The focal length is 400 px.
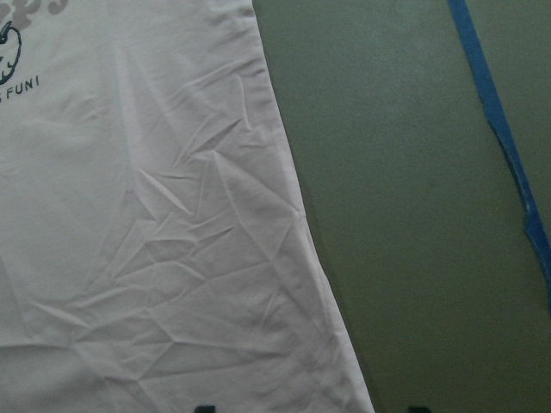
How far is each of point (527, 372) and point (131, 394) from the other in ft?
0.721

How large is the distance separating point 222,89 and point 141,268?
0.135m

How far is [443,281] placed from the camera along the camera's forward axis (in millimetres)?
215

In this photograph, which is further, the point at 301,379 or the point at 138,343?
the point at 138,343

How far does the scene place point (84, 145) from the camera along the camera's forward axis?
0.297 metres

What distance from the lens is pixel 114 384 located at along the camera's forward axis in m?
0.246

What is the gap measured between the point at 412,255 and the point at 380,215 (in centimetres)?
2.9

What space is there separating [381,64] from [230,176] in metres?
0.121

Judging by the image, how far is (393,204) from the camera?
232 mm

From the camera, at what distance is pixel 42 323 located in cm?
26.8

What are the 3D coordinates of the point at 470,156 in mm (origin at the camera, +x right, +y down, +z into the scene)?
(111, -28, 228)

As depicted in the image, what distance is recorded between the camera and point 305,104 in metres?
0.262

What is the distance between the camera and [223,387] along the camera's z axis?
0.230 m

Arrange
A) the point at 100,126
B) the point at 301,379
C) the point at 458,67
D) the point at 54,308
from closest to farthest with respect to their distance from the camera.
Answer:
the point at 301,379
the point at 458,67
the point at 54,308
the point at 100,126

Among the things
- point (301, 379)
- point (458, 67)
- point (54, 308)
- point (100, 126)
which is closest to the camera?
point (301, 379)

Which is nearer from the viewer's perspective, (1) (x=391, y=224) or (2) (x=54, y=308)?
(1) (x=391, y=224)

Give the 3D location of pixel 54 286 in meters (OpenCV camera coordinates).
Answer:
(-0.152, 0.056, 0.272)

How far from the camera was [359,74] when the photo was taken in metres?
0.258

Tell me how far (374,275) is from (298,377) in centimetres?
7.1

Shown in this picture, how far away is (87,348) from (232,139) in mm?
165

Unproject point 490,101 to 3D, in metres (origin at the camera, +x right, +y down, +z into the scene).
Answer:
(0.125, -0.061, 0.232)

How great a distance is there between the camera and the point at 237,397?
226 millimetres
